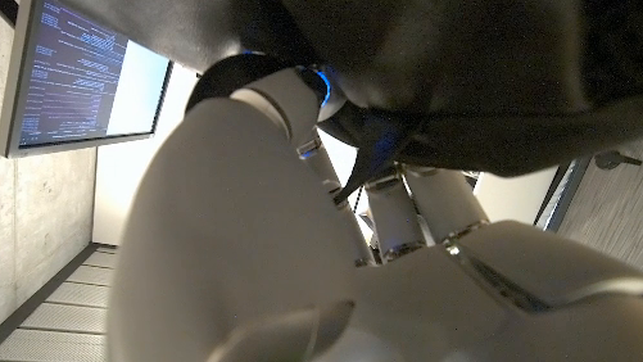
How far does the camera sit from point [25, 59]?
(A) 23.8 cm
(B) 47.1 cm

(B) 47.1 cm

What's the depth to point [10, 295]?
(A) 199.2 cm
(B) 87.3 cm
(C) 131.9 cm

(C) 131.9 cm

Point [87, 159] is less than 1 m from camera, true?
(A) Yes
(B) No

(B) No

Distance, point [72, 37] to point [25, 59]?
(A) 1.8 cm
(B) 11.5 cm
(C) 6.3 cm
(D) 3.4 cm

(B) 11.5 cm

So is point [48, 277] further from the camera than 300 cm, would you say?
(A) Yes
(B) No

(B) No

